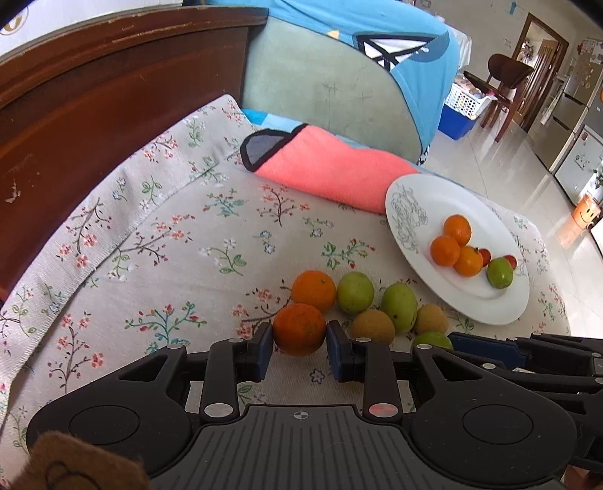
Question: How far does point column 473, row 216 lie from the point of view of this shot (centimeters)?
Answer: 32 cm

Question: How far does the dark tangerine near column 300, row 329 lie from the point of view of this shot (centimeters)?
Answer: 14 cm

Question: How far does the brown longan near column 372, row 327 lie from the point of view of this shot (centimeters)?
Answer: 18 cm

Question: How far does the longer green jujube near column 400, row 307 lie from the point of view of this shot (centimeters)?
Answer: 19 cm

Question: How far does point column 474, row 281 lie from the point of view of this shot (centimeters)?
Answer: 25 cm

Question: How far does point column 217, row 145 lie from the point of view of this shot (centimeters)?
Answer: 31 cm

